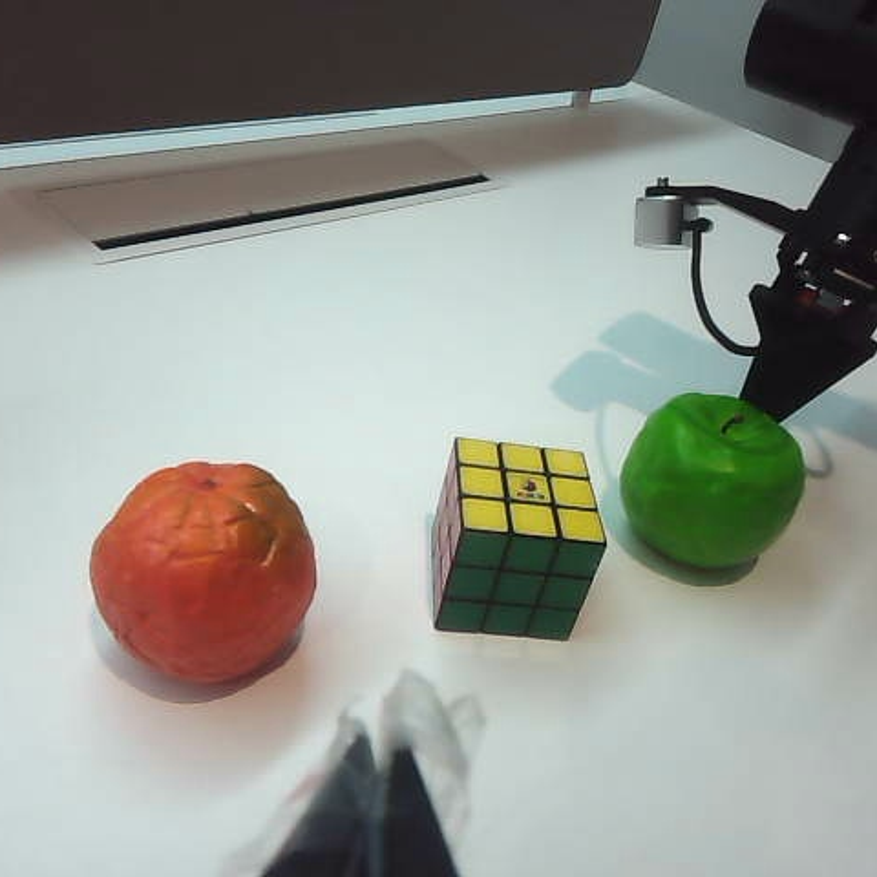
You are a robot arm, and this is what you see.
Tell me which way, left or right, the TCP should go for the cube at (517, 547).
Right
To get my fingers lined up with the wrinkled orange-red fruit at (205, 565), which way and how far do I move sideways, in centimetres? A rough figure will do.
Left: 7 cm
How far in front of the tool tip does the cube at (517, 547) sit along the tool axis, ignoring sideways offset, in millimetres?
189 mm
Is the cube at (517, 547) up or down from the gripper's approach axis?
Down
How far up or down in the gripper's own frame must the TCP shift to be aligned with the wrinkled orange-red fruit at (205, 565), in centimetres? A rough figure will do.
Down: 8 cm
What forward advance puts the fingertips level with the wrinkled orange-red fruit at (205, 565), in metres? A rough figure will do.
0.14 m
